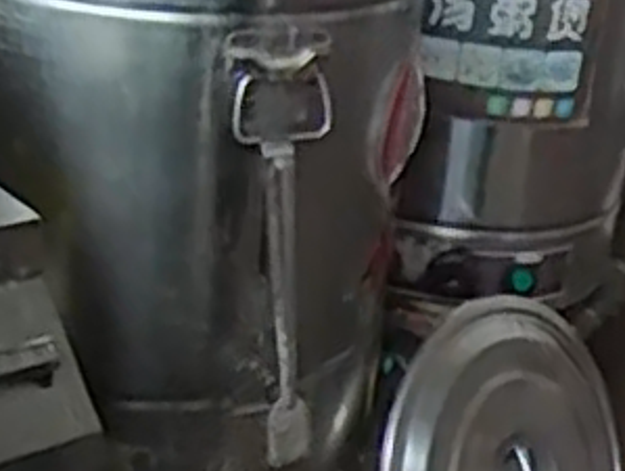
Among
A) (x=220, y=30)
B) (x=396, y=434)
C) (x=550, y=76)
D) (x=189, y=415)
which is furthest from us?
(x=550, y=76)

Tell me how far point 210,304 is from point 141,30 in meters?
0.237

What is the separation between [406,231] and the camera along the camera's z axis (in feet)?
4.668

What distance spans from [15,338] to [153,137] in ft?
0.829

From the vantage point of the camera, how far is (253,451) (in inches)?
43.15

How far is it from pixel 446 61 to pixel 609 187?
29.1 cm

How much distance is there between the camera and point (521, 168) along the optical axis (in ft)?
5.003

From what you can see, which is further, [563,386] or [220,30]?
[563,386]

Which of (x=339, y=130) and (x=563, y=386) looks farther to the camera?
(x=563, y=386)

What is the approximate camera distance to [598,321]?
5.091ft

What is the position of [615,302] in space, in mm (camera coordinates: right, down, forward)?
(390, 87, 1572)

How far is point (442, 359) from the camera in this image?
1274 millimetres

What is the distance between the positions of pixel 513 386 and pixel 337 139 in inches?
17.65

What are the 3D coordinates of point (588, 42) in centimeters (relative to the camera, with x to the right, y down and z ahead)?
(31.3, -21.9, 138.3)

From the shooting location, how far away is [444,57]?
136.2cm

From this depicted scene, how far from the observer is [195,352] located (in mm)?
1037

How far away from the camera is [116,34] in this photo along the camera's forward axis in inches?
36.78

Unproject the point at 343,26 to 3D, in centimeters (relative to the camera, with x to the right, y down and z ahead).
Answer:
(2.5, -16.3, 96.7)

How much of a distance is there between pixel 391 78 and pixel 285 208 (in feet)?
0.584

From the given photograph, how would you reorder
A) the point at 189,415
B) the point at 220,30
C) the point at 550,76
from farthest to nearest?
the point at 550,76 > the point at 189,415 > the point at 220,30

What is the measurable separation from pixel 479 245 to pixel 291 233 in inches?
19.58

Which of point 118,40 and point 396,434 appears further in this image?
point 396,434

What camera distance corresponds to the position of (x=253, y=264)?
1.027 m
